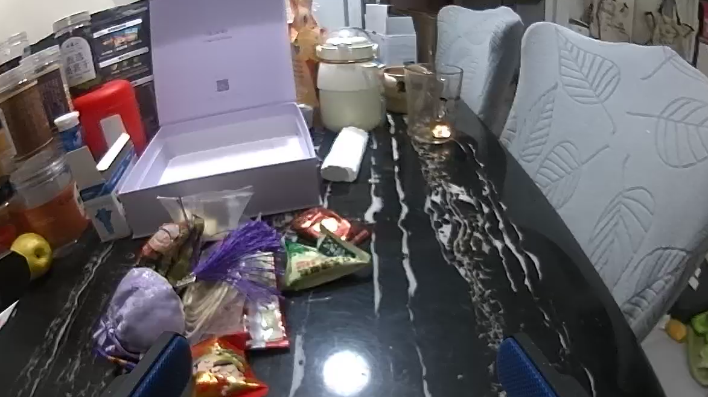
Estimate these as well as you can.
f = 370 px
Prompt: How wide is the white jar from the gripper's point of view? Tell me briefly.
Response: Looks like 9.6 cm.

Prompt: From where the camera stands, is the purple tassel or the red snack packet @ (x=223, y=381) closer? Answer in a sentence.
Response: It's the red snack packet.

